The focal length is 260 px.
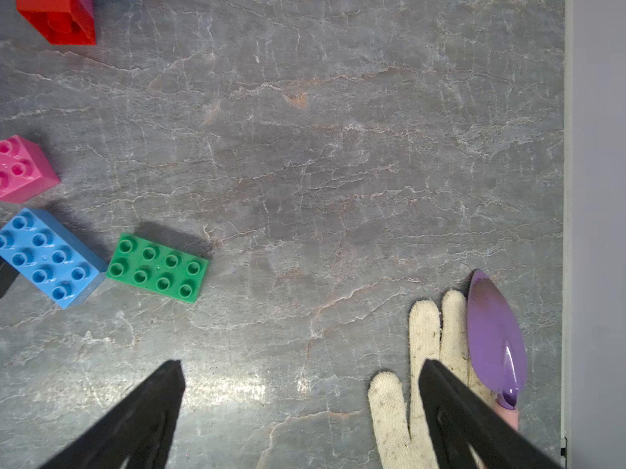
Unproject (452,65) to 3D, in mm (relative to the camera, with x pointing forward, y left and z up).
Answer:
(281, -145, 166)

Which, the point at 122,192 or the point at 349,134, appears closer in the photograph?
the point at 122,192

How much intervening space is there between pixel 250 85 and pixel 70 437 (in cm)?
29.1

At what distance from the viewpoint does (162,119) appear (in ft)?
0.685

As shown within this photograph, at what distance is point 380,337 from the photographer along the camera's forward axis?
25.0 cm

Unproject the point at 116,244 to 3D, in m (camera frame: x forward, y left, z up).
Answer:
(0.198, 0.154, -0.007)

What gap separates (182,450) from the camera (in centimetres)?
20.5

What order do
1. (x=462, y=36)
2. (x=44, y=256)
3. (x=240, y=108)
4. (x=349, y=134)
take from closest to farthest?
(x=44, y=256) < (x=240, y=108) < (x=349, y=134) < (x=462, y=36)

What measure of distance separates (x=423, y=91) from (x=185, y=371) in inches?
12.84

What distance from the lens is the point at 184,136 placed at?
0.212 metres

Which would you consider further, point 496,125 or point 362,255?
point 496,125

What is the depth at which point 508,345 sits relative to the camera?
0.253 m

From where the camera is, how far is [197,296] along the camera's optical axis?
0.211 meters

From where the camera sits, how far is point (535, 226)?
0.299 metres

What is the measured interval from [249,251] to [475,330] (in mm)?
214

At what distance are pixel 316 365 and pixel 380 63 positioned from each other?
273 mm

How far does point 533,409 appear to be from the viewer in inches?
11.31

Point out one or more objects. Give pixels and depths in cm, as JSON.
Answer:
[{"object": "green oblong brick", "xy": [157, 268], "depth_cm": 18.6}]
